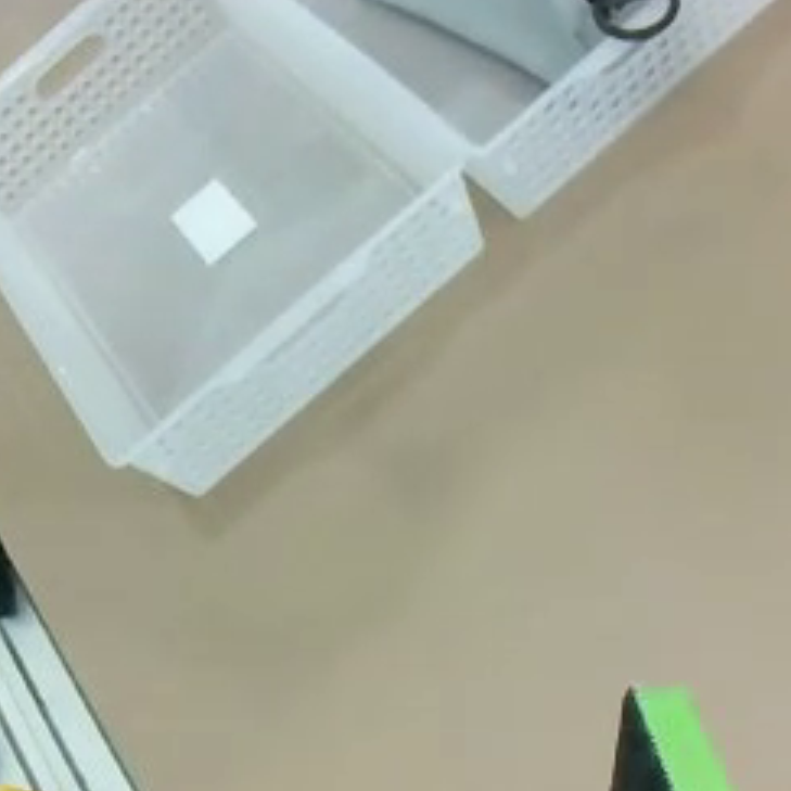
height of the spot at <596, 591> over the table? Its height is 0.0 in.
